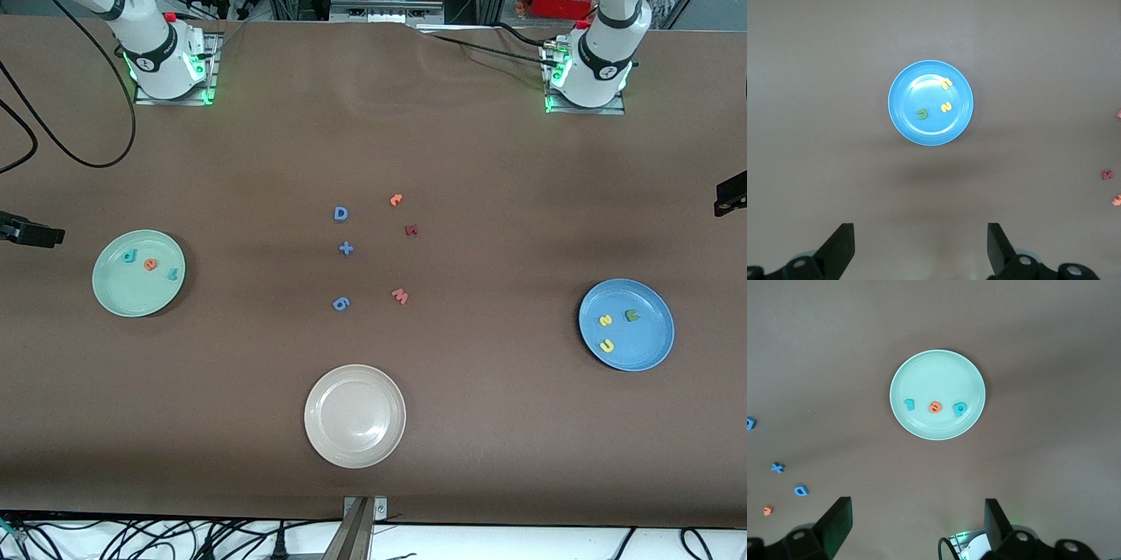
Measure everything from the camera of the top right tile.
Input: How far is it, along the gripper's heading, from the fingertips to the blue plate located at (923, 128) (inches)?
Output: Approximately 15.5 inches.
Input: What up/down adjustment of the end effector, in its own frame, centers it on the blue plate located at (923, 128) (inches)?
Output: 2.4 inches up.
